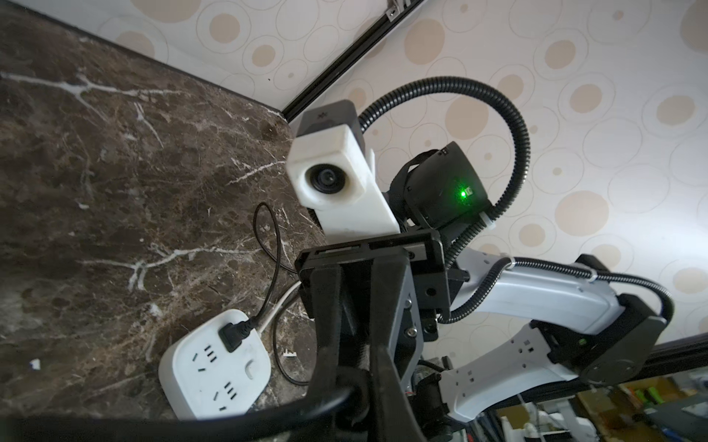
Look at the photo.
> Which image direction, right or left, takes a centred tool away from the square white power strip?
right
> Would the horizontal pixel coordinate of the centre be larger than that of the square white power strip?
yes
